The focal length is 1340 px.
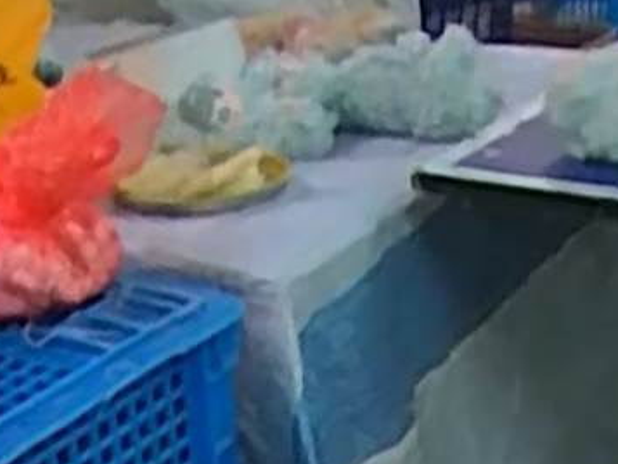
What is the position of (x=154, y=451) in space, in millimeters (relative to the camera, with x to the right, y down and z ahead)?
(-89, 126, 766)

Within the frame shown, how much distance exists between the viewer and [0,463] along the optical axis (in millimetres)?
654

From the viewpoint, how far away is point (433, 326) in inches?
44.04

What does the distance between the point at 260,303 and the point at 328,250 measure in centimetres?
7.2

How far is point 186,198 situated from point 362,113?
0.251 metres

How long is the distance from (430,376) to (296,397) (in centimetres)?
34.9

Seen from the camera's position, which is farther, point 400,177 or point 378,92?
point 378,92

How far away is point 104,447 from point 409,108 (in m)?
0.430

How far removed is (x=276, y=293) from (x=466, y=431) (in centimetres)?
40.2

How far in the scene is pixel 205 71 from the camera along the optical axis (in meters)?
1.023

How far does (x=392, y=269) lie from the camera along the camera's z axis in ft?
3.417

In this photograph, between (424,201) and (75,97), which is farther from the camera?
(424,201)

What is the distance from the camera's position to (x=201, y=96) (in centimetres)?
100.0

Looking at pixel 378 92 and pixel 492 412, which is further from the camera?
pixel 492 412

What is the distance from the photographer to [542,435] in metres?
1.202

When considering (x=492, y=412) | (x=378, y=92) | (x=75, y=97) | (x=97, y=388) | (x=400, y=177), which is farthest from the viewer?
(x=492, y=412)

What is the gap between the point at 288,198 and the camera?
89.8 cm

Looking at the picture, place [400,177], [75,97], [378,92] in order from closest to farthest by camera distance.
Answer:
[75,97], [400,177], [378,92]

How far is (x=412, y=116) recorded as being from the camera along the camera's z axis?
1.058m

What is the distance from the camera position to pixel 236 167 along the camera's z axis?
906 mm

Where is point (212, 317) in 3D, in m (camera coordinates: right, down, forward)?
(-0.058, 0.051, 0.795)

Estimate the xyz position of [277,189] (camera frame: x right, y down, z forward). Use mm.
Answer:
(-21, -29, 903)

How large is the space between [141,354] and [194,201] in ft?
0.575
